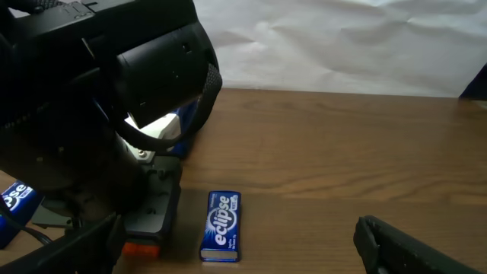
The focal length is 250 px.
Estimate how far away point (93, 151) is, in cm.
14.1
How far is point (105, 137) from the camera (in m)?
0.147
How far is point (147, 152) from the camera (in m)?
0.208
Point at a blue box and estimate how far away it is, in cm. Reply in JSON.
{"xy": [218, 250], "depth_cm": 24.0}
